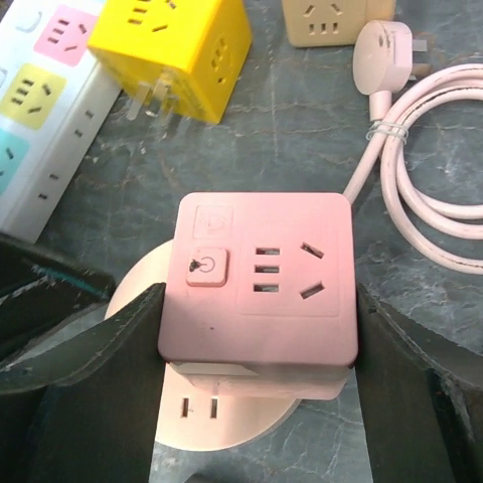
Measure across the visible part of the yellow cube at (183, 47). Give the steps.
True span ≈ 7.8 cm
Edge pixels: (99, 20), (241, 67)
Span in the image = √((241 − 99)² + (67 − 20)²) = 150 px
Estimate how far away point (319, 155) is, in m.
0.243
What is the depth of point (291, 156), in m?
0.245
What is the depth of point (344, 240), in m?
0.133
